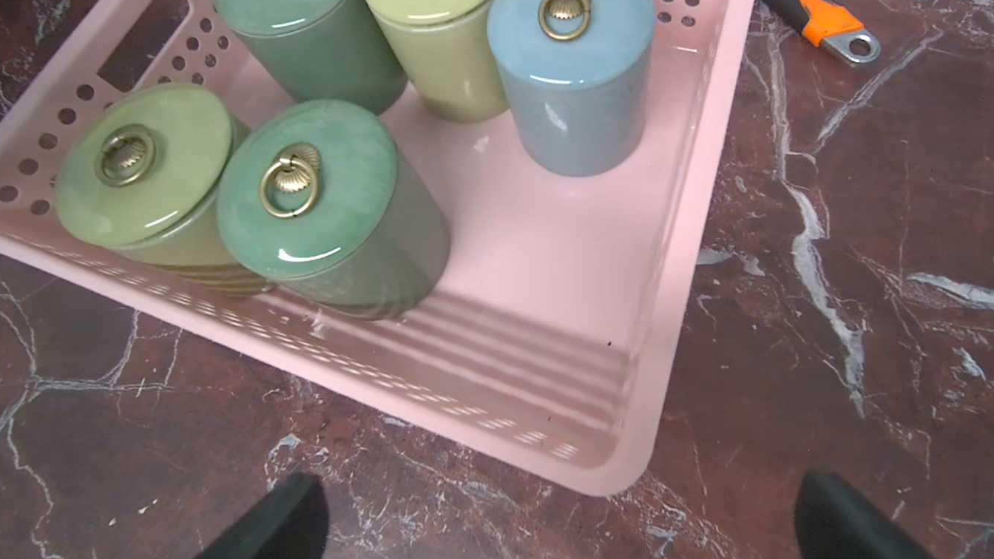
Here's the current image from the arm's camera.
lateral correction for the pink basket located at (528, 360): Left.
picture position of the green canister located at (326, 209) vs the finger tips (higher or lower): Higher.
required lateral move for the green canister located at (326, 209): Left.
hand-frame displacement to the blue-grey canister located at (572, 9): Right by 0.005 m, up by 0.064 m, forward by 0.176 m.
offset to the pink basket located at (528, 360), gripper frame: Left by 0.017 m, down by 0.093 m, forward by 0.139 m.
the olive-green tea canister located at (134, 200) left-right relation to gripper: Left.
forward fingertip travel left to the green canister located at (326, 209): 0.118 m.
